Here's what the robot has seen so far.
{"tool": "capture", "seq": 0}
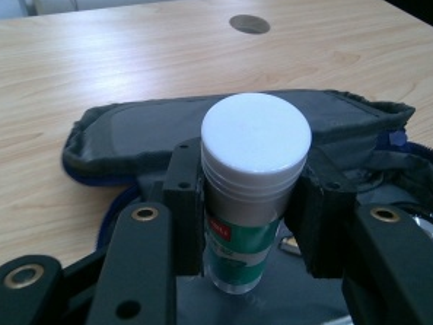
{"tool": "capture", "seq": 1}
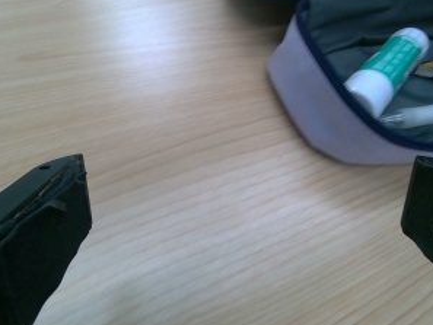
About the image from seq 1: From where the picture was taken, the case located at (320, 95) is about 163 mm away.
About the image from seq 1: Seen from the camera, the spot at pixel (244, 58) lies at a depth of 221 mm.
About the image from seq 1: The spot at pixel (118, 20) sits 230 mm from the camera.
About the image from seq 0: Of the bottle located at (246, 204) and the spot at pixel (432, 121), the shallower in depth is the bottle located at (246, 204).
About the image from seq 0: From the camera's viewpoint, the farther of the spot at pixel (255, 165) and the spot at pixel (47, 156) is the spot at pixel (47, 156).
